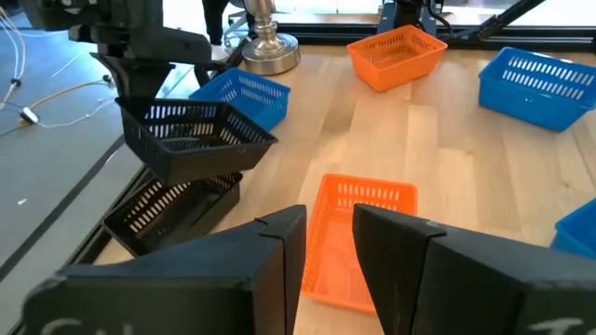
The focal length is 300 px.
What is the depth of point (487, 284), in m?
0.042
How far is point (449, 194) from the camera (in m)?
0.414
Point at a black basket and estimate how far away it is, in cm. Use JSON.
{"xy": [193, 139], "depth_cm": 39.5}
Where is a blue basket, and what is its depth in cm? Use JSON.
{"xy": [547, 101], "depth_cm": 45.3}
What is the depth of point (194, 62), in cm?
27.4
